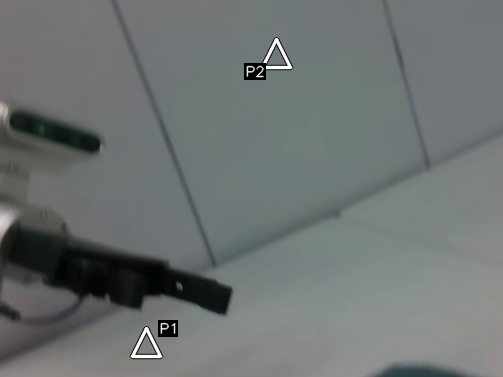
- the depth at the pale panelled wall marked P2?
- The distance from the camera to the pale panelled wall marked P2 is 0.917 meters.
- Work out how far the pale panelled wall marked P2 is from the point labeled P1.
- The distance from the pale panelled wall marked P2 to the point labeled P1 is 0.427 meters.
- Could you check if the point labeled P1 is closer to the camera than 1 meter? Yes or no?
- yes
